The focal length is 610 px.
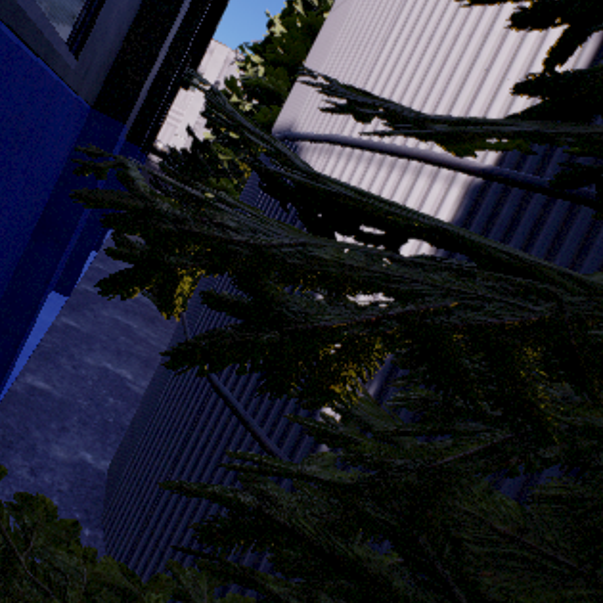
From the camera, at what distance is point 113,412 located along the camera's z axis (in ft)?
40.0

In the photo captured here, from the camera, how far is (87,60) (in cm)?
604

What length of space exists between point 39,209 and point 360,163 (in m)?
4.33

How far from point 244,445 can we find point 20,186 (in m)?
3.45

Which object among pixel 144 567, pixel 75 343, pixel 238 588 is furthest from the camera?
pixel 75 343

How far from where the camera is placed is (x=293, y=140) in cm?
790

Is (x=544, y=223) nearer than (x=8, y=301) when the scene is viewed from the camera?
Yes

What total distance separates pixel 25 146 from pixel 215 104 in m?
4.01

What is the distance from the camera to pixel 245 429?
6.42 meters

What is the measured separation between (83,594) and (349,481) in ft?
3.49

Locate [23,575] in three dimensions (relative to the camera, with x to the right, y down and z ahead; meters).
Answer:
(-0.76, 0.74, 1.70)

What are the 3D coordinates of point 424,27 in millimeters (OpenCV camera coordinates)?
(1268, -2873, 6251)

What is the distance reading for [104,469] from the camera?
32.7ft

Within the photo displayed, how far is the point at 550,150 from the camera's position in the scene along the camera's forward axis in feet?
15.9

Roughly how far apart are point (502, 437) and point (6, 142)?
4.08m

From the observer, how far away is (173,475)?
7.20 metres

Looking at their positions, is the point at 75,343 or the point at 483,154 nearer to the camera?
the point at 483,154

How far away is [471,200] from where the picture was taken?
5217mm

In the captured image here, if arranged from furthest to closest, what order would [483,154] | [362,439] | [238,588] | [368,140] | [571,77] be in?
[368,140]
[238,588]
[483,154]
[362,439]
[571,77]

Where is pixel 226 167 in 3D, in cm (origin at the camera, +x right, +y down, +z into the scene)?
(-267, -477, 2106)

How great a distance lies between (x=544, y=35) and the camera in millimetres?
5133

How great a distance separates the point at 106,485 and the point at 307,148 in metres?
6.00

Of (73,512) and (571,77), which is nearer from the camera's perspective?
(571,77)
